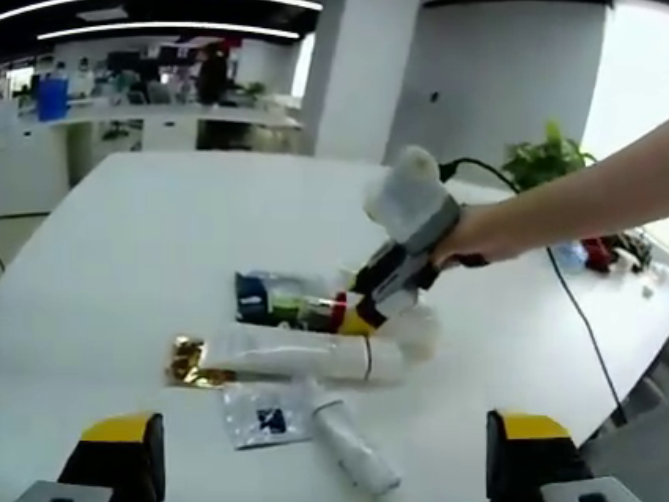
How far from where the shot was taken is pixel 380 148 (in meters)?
3.029

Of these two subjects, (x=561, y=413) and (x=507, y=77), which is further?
(x=507, y=77)

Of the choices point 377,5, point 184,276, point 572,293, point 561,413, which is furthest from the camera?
point 377,5

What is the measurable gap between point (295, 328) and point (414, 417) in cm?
15.8

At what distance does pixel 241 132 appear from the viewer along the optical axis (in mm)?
3125

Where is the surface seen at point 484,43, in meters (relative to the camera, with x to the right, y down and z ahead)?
(1.397, -1.935, 2.417)

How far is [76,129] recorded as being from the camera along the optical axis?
208.0cm

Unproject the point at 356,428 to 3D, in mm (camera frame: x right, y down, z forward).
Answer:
(19, 139, 235)

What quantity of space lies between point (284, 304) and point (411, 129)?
11.072ft

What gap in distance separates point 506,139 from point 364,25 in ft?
4.914

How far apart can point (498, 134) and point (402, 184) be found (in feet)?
9.037

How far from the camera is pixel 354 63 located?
8.198ft

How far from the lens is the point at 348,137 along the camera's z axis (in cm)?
285.8

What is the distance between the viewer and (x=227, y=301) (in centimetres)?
36.9

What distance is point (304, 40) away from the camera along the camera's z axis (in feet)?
16.373

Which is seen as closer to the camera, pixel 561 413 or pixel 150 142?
pixel 561 413

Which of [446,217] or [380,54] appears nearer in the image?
[446,217]

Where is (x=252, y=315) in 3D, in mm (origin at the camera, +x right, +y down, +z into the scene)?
(-89, 70, 351)

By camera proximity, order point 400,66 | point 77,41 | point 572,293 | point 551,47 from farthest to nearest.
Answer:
point 77,41 → point 400,66 → point 551,47 → point 572,293

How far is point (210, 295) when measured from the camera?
0.373m

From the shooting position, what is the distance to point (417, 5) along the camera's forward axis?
232.5 cm

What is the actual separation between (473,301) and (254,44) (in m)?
6.104

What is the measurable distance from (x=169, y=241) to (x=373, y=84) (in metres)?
2.692
